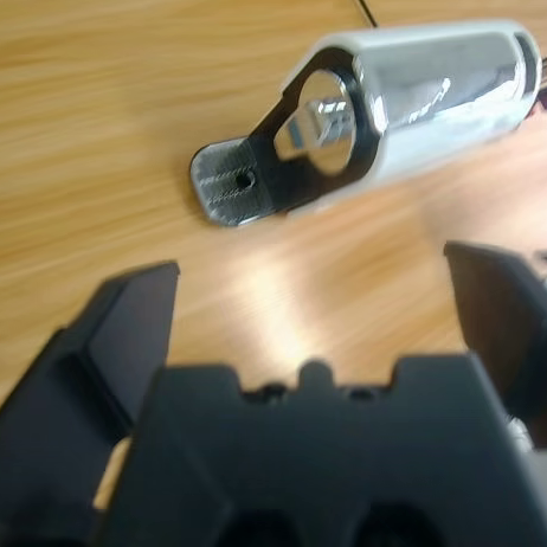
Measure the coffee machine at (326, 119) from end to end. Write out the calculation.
Actual size ≈ 32.1 cm
Endpoints: (191, 167), (538, 47)
Size in the image = √((538 - 191)² + (167 - 47)²) = 367 px
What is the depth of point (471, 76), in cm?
25.6
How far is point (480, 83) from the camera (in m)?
0.261
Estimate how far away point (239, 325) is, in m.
0.398
